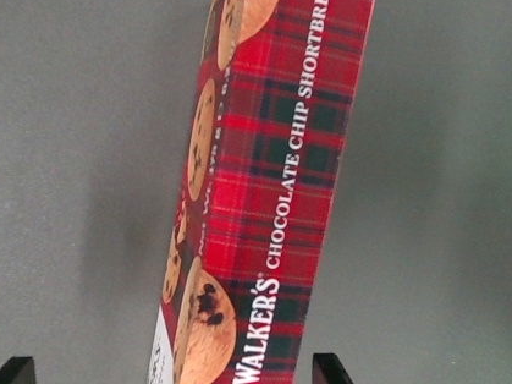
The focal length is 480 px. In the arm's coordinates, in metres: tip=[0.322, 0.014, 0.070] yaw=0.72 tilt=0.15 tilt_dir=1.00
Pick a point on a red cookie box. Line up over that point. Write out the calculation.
Red cookie box: at (257, 221)
Going straight down, the gripper lands at: (170, 356)
Error right in the picture ≈ 0.024 m
Error up in the picture ≈ 0.050 m
Picture right, in the arm's axes = (cos(yaw), sin(yaw)) = (cos(0.72), sin(0.72)) = (0.752, 0.659)
Picture up, in the arm's axes = (-sin(yaw), cos(yaw)) = (-0.659, 0.752)
Move = error right × picture right + error up × picture up = 0.024 × (0.752, 0.659) + 0.050 × (-0.659, 0.752) = (-0.015, 0.053) m
New position = tip + move = (0.322, 0.014) + (-0.015, 0.053) = (0.307, 0.067) m
Length of the move = √((-0.015)² + 0.053²) = 0.055 m
Already lined up (within 0.02 m)? 0.055 ≥ 0.02, so no
